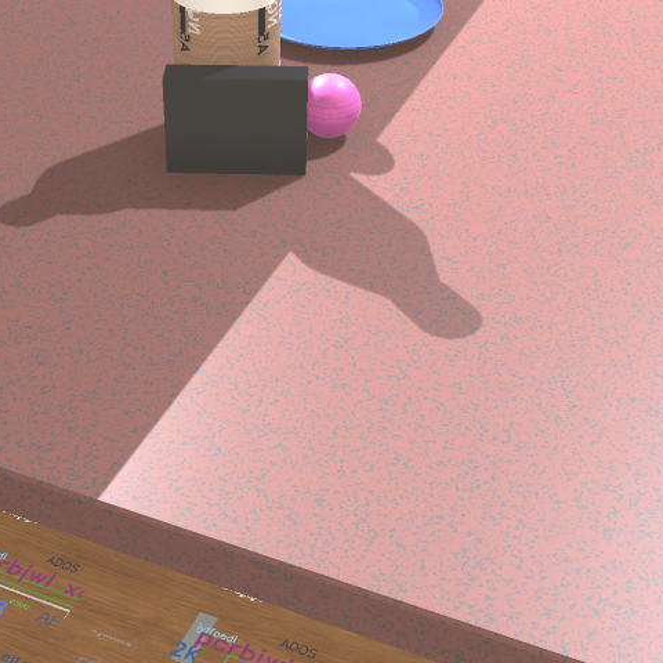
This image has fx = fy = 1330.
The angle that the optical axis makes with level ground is 37°.
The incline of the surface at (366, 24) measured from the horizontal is 0°.
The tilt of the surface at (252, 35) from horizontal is 90°.
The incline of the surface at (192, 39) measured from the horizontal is 90°.
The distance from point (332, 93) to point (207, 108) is 88 millimetres.
